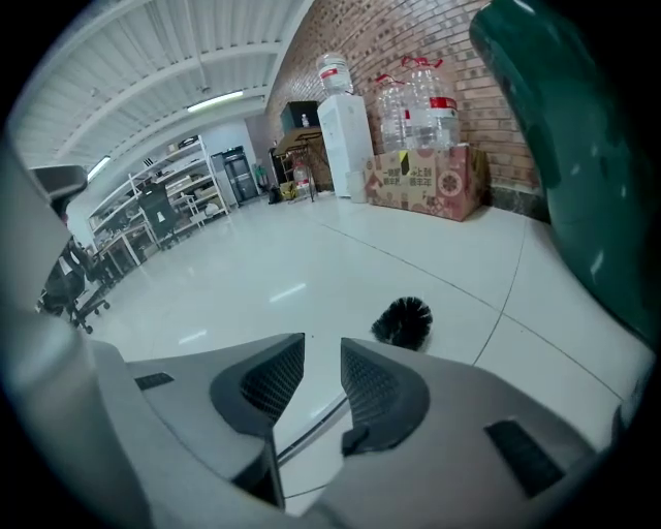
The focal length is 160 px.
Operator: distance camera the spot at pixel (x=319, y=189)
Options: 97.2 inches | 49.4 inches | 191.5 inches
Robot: 97.2 inches
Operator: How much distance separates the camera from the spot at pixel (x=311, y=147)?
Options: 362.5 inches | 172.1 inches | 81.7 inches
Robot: 81.7 inches
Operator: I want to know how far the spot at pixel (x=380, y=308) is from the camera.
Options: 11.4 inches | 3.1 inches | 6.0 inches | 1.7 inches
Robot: 11.4 inches
